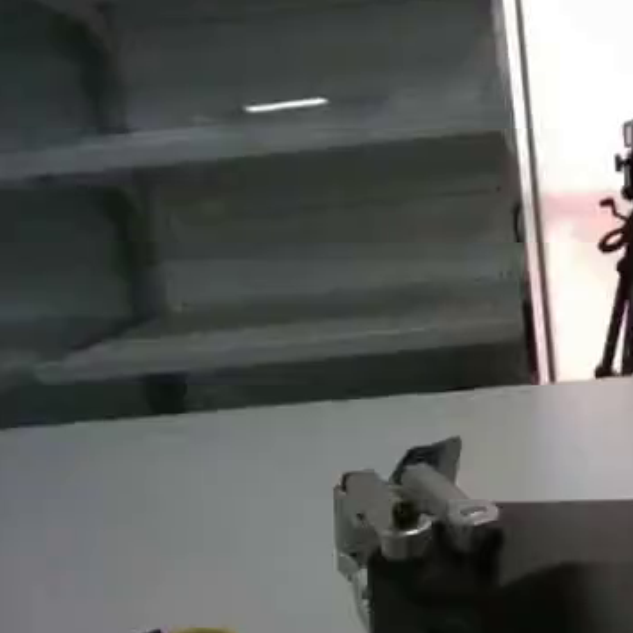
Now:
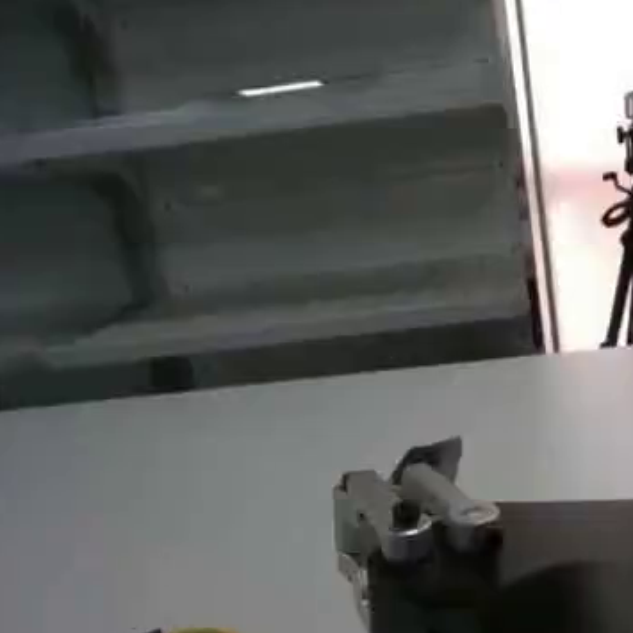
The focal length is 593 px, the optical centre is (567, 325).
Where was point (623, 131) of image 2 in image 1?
[621, 159]
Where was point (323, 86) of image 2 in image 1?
[329, 106]
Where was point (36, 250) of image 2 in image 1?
[36, 264]
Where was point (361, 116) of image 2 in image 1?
[362, 141]
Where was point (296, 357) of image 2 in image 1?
[291, 375]
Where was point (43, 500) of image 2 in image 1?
[28, 525]
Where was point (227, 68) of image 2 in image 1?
[232, 89]
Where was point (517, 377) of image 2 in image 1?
[513, 404]
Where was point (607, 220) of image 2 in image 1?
[604, 246]
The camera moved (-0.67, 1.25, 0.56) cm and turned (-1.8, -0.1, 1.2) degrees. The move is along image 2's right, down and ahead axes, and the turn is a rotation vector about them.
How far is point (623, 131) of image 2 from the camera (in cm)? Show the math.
Match in image 1: (621, 159)
Lens distortion: small
Without the rotation = (621, 159) rotated by (1.8, 0.1, -1.2) degrees = (619, 138)
Shift in y = 138 - 131 = 7 px, too small to triangulate
Estimated depth ≈ 113.4 cm
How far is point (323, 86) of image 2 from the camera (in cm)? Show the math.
Match in image 1: (329, 106)
Lens distortion: small
Without the rotation = (329, 106) rotated by (1.8, 0.1, -1.2) degrees = (323, 90)
Shift in y = 90 - 86 = 4 px, too small to triangulate
Estimated depth ≈ 128.6 cm
